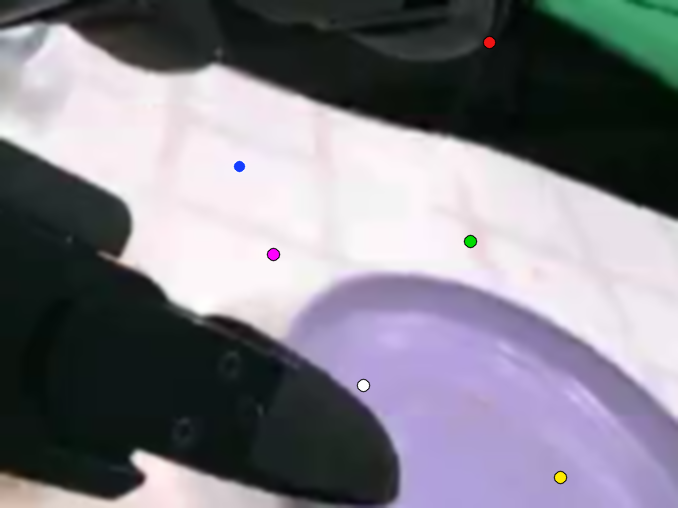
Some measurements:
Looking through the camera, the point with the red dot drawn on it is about 0.803 metres away.
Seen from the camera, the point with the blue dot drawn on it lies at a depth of 0.498 metres.
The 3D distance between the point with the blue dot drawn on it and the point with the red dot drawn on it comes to 0.378 metres.
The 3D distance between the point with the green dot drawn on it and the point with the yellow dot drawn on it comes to 0.176 metres.
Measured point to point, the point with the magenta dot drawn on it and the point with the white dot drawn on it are 0.091 metres apart.
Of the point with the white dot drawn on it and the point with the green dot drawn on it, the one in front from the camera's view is the point with the white dot drawn on it.
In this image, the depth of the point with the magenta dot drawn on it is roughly 0.447 metres.
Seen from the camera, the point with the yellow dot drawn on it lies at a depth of 0.396 metres.
